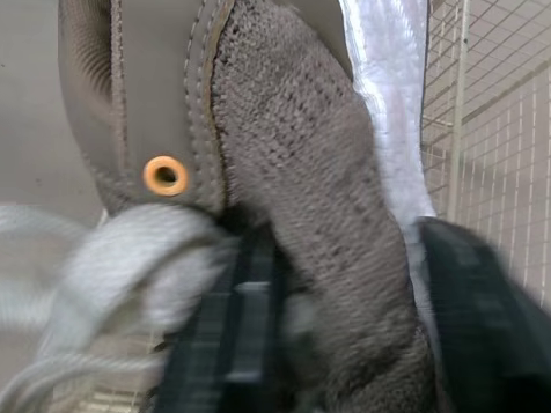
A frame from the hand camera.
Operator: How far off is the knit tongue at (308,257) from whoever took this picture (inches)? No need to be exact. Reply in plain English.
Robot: The camera sees the knit tongue at (308,257) at a depth of 3 inches.
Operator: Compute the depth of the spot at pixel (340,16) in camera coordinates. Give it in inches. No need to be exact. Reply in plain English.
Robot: From the lens, the spot at pixel (340,16) is about 4 inches away.
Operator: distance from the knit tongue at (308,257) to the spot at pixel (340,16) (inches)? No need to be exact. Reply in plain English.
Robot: The real-world distance between the knit tongue at (308,257) and the spot at pixel (340,16) is approximately 2 inches.
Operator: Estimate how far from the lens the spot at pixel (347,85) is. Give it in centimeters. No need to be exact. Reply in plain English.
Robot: Along the camera's viewing axis, the spot at pixel (347,85) is 9 centimeters out.
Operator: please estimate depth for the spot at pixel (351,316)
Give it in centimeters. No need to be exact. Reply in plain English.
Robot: Seen from the camera, the spot at pixel (351,316) lies at a depth of 8 centimeters.
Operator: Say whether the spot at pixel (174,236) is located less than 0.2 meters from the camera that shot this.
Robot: Yes.
